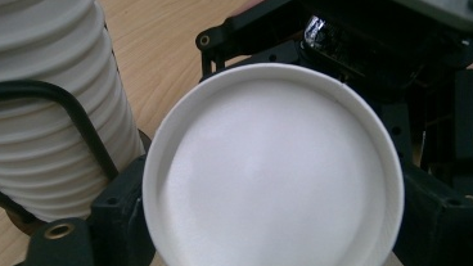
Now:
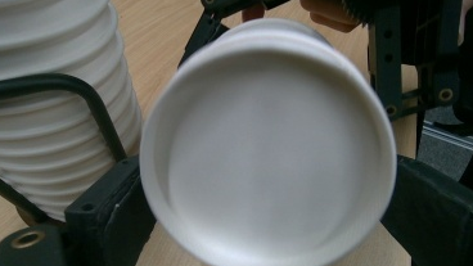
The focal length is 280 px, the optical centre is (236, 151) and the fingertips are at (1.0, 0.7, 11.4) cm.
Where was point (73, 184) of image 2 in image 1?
[58, 189]
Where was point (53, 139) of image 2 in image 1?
[34, 145]
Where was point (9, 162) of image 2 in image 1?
out of view
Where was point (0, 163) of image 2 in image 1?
out of view
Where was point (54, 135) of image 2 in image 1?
[35, 141]
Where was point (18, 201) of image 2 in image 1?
[4, 202]
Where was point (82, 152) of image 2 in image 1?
[65, 158]
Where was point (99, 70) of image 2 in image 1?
[82, 75]
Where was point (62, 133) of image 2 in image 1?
[42, 139]
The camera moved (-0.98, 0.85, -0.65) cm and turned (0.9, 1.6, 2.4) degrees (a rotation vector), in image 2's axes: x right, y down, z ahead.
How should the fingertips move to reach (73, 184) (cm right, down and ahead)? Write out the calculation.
In image 1: (58, 189)
Lens distortion: small
With the camera's turn undone = (58, 189) rotated by (-0.9, -1.6, -2.4) degrees = (48, 202)
Disparity in x = 48 − 73 = -25 px
Pixels from centre = 48 − 236 = -188 px
Depth = (focal length × move right − pixels from centre × move ahead) / disparity = (280 × (-0.98) − (-188) × (-0.65)) / (-25) = (-274.4 − 122.2) / (-25) = -396.6 / (-25) = 15.9 cm
Right of the camera = (x − centre x) × depth / focal length = (73 − 236) × 15.9 / 280 = -9.3 cm
Down from the camera = (y − centre y) × depth / focal length = (184 − 151) × 15.9 / 280 = 1.9 cm
From the fingertips = (right, down, depth) − fingertips = (-9.3, 1.9, 15.9) − (1.0, 0.7, 11.4) = (-10.3, 1.2, 4.5) cm
Between the fingers? no
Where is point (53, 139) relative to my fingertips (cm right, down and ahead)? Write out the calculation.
In image 1: (34, 145)
Lens distortion: small
With the camera's turn undone = (34, 145) rotated by (-0.9, -1.6, -2.4) degrees = (22, 158)
Disparity in x = 22 − 53 = -31 px
Pixels from centre = 22 − 236 = -214 px
Depth = (focal length × move right − pixels from centre × move ahead) / disparity = (280 × (-0.98) − (-214) × (-0.65)) / (-31) = (-274.4 − 139.1) / (-31) = -413.5 / (-31) = 13.3 cm
Right of the camera = (x − centre x) × depth / focal length = (53 − 236) × 13.3 / 280 = -8.7 cm
Down from the camera = (y − centre y) × depth / focal length = (139 − 151) × 13.3 / 280 = -0.6 cm
From the fingertips = (right, down, depth) − fingertips = (-8.7, -0.6, 13.3) − (1.0, 0.7, 11.4) = (-9.7, -1.3, 1.9) cm
Between the fingers? no
